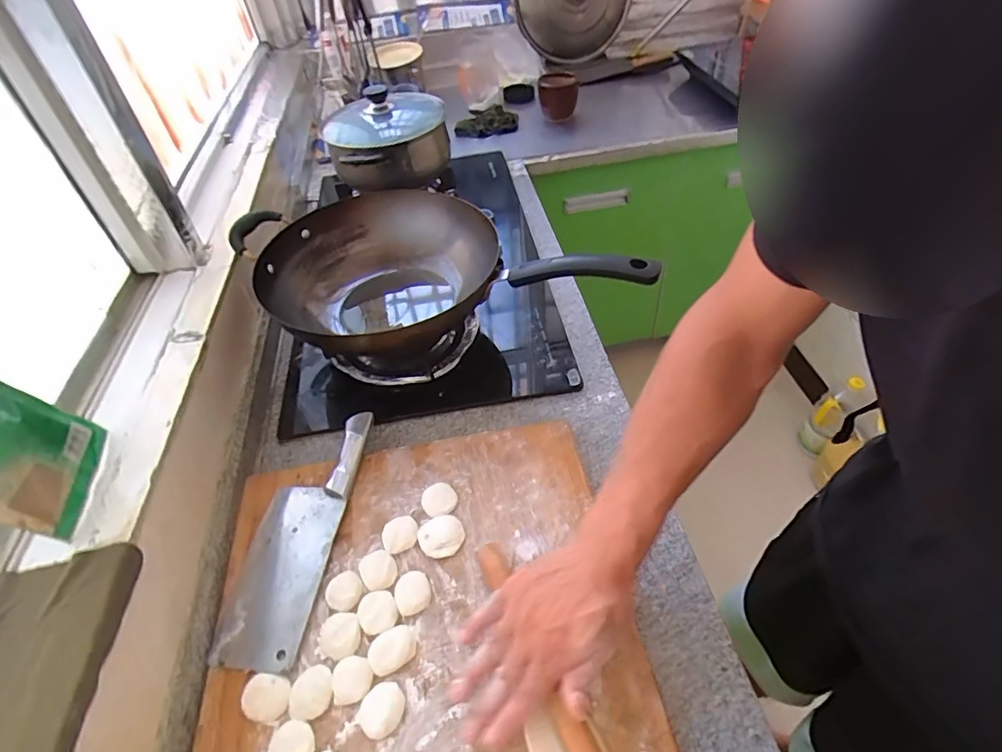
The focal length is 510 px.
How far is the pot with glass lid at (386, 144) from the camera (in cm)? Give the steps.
Edges: (322, 137), (450, 138)
Real size ≈ 23.6 cm
Apparent size = √((450 − 322)² + (138 − 137)²) = 128 px
Distance = focal length × real size ÷ apparent size = 510 × 23.6 ÷ 128 = 94.0 cm
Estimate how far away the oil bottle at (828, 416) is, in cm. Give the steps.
Edges: (863, 380), (801, 445)
Real size ≈ 24.3 cm
Apparent size = √((863 − 801)² + (445 − 380)²) = 90 px
Distance = focal length × real size ÷ apparent size = 510 × 24.3 ÷ 90 = 137.7 cm
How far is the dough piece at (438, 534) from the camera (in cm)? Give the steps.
Edges: (417, 536), (465, 536)
Real size ≈ 5.0 cm
Apparent size = 465 − 417 = 48 px
Distance = focal length × real size ÷ apparent size = 510 × 5.0 ÷ 48 = 53.1 cm
